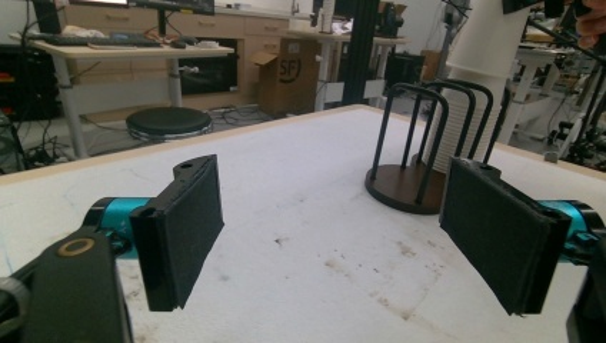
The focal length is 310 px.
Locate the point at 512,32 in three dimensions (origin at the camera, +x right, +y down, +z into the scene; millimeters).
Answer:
(240, -160, 353)

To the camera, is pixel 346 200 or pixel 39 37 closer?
pixel 346 200

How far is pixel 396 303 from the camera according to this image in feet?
0.746

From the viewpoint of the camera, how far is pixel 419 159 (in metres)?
0.448

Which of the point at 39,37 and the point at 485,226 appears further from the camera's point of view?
the point at 39,37

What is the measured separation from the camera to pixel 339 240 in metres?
0.289

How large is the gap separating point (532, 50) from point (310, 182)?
1.832 metres

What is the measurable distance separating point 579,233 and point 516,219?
0.014m

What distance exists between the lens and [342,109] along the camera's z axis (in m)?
0.734

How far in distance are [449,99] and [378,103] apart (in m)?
2.670

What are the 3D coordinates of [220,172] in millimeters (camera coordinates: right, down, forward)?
(-104, 1, 392)

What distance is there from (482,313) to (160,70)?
240.8 centimetres

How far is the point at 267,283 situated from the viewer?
234 millimetres

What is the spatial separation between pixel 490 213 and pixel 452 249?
238 mm

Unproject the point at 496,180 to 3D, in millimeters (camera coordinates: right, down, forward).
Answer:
(52, 2, 82)

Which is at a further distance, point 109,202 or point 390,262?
point 390,262

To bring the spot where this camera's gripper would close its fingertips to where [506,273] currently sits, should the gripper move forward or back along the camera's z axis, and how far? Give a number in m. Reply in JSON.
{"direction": "back", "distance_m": 0.041}

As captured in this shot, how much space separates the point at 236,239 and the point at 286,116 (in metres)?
2.671

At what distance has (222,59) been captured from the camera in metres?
2.800

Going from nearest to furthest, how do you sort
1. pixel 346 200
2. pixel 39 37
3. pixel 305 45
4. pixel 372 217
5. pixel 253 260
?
pixel 253 260 → pixel 372 217 → pixel 346 200 → pixel 39 37 → pixel 305 45

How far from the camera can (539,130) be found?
2899 millimetres

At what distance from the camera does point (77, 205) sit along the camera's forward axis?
30.1 centimetres

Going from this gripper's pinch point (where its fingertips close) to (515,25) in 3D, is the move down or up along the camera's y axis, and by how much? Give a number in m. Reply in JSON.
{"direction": "up", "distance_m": 0.174}

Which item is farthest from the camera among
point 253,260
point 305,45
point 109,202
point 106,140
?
point 305,45

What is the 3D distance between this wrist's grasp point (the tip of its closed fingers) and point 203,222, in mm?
47

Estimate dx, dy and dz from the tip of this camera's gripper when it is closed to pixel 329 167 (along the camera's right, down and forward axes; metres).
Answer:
(0.027, -0.012, 0.318)

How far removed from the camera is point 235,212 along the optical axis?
12.40 inches
